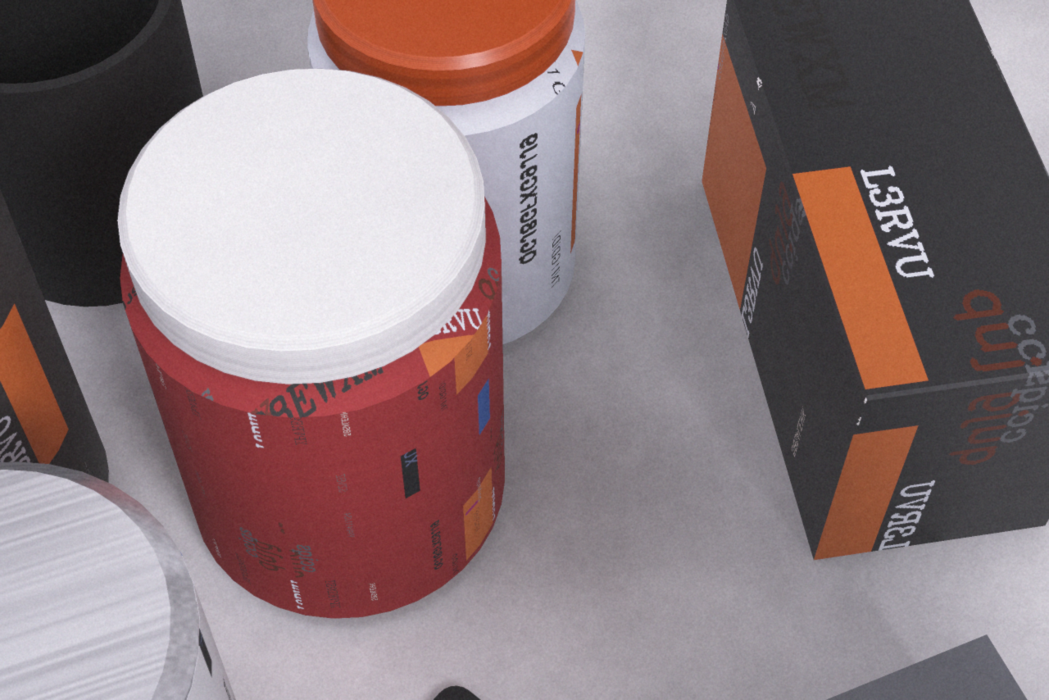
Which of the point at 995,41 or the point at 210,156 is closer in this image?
the point at 210,156

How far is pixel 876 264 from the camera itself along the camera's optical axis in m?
0.363

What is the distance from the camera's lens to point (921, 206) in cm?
37.3

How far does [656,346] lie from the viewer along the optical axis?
1.445 feet

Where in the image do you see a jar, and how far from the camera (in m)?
[322, 335], 0.302 m

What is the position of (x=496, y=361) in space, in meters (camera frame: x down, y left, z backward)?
(0.003, 0.006, -0.352)

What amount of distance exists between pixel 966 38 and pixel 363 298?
0.182 m

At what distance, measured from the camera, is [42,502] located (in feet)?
0.942

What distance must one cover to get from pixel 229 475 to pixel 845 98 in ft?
0.559

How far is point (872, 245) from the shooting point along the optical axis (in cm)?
36.6

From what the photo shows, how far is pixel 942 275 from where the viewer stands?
0.362 meters

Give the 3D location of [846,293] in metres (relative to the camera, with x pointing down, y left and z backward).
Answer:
(-0.012, -0.071, -0.359)

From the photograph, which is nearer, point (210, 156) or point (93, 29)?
point (210, 156)

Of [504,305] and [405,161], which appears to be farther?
[504,305]

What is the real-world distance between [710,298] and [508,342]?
0.059 meters

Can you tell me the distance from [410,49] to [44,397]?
11.0 centimetres

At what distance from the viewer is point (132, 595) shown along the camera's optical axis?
0.909 feet

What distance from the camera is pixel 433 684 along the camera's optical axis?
385mm
